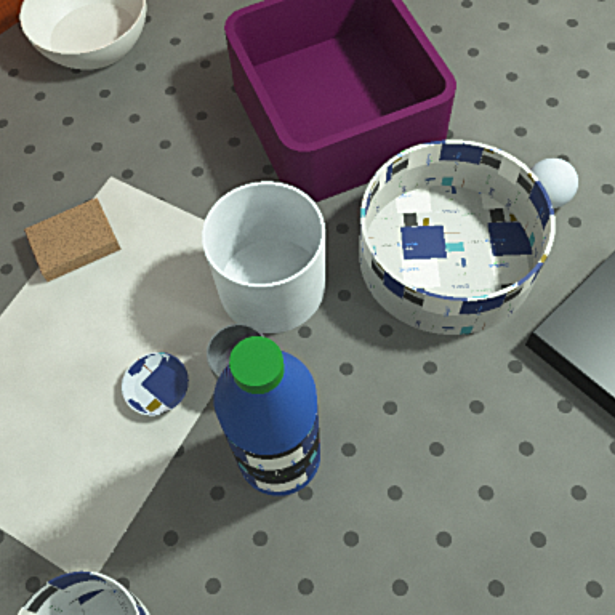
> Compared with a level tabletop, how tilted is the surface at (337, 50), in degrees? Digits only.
0
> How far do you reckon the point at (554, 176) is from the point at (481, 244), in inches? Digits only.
3
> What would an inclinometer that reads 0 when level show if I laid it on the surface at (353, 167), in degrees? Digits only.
90
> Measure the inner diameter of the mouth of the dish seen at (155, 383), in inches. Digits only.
2
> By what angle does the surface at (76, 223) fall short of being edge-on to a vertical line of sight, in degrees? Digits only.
90
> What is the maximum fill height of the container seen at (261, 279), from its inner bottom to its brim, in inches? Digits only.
3
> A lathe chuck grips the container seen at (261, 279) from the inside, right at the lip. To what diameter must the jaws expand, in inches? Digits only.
4
